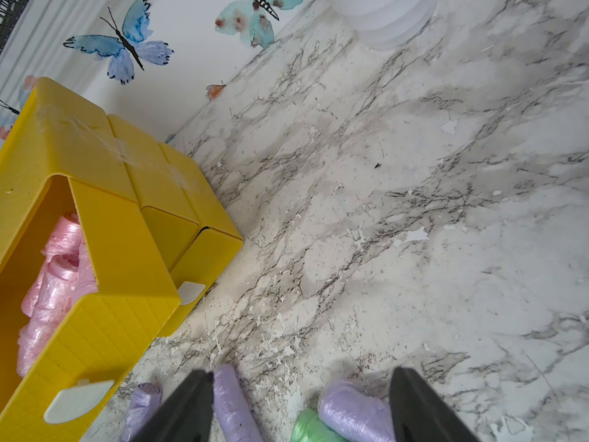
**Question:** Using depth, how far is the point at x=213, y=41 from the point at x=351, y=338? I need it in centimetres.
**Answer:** Approximately 46.8 centimetres

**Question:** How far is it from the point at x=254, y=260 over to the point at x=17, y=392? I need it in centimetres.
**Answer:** Approximately 24.7 centimetres

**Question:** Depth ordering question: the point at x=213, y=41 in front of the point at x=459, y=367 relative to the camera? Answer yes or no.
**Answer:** No

